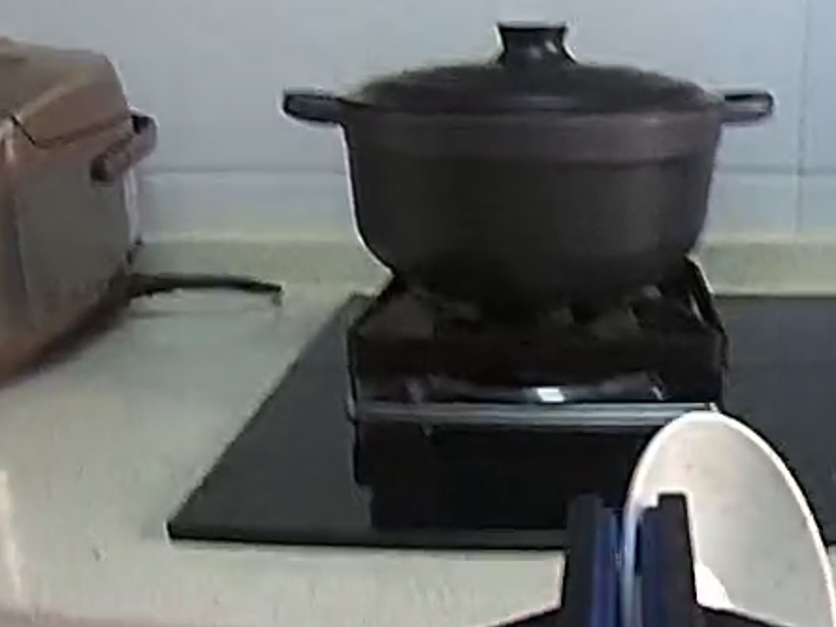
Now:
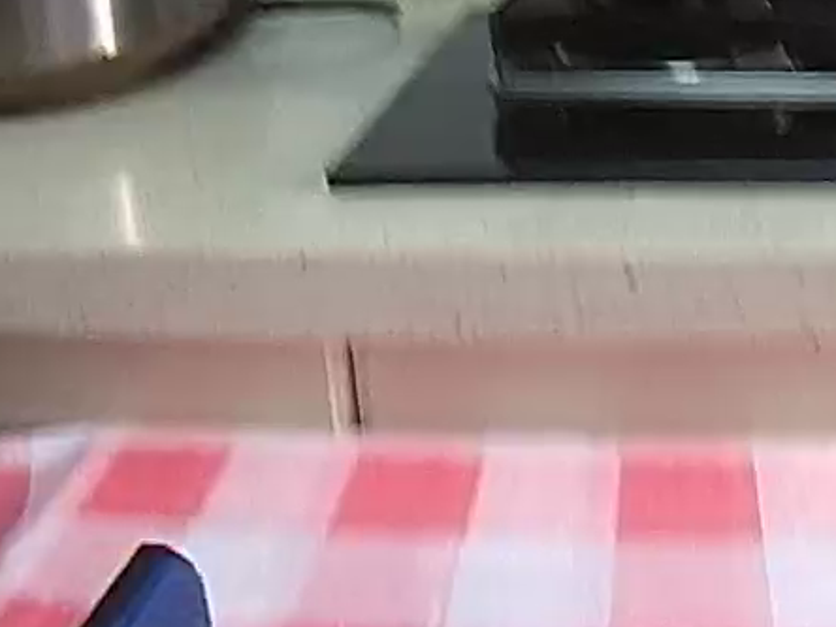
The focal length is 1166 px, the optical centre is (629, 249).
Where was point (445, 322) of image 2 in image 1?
out of view
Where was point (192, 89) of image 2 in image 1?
[68, 381]
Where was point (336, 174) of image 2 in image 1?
[177, 524]
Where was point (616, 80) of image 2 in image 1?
[475, 407]
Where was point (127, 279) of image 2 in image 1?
out of view
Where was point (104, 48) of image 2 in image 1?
out of view
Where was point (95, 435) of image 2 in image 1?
out of view
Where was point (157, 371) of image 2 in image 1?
out of view
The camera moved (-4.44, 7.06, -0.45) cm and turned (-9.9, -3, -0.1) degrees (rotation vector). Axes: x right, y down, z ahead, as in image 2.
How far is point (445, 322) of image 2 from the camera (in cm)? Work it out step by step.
Same point in image 1: out of view, so can't triangulate
Depth by eye ≈ 45.8 cm
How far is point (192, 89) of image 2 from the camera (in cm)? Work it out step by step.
Same point in image 1: (68, 381)
Lens distortion: too large to triangulate
Depth by eye ≈ 72.4 cm
